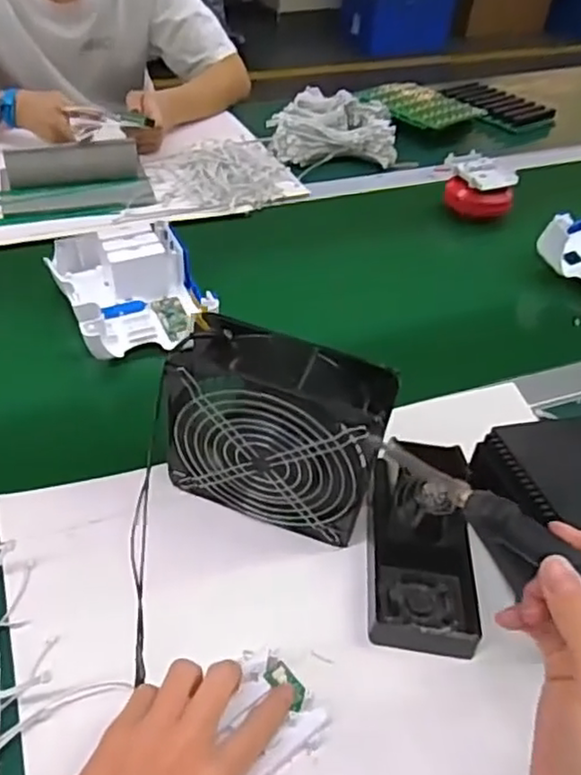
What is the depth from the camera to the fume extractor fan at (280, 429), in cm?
49.3
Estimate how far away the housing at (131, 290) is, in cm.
71.0
